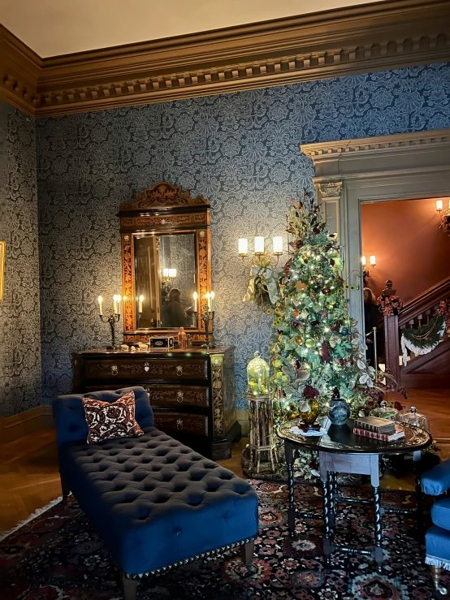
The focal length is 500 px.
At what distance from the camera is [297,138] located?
242 inches

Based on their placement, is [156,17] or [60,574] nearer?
[60,574]

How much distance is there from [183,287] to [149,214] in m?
1.06

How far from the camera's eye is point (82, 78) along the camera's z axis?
6691 millimetres

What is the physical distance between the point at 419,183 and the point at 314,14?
2.24m

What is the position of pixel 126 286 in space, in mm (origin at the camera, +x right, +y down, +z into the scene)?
(-1307, -183, 6652)

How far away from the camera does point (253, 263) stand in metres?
6.20

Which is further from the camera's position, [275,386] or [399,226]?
[399,226]

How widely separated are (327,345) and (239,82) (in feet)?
11.9

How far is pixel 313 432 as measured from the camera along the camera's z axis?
353cm

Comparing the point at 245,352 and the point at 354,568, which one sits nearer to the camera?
the point at 354,568

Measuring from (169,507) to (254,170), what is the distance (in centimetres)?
448

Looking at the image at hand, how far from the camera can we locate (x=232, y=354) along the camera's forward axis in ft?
20.4

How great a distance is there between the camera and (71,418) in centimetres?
430

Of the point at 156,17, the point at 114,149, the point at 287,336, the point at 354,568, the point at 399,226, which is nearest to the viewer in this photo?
the point at 354,568

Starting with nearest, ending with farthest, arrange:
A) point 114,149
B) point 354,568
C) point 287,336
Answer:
point 354,568, point 287,336, point 114,149

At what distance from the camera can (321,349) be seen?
464 centimetres

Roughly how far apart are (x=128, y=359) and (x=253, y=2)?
419 centimetres

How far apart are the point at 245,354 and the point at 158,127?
10.5 ft

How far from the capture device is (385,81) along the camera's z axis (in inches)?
231

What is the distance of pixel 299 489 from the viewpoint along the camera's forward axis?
14.6ft

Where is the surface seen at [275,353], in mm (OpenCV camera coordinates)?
(503, 531, 4977)

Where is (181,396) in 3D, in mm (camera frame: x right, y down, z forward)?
(-492, 1095, 5688)
